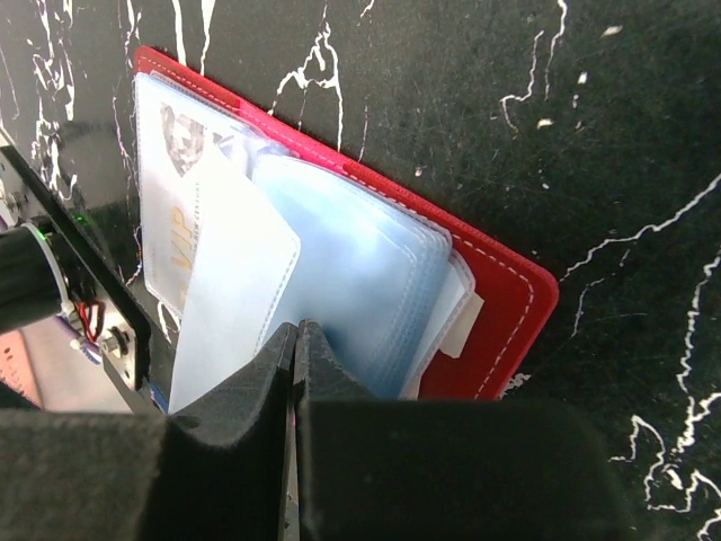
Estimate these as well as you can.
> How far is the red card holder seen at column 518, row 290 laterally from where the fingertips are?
Right 4.7 cm.
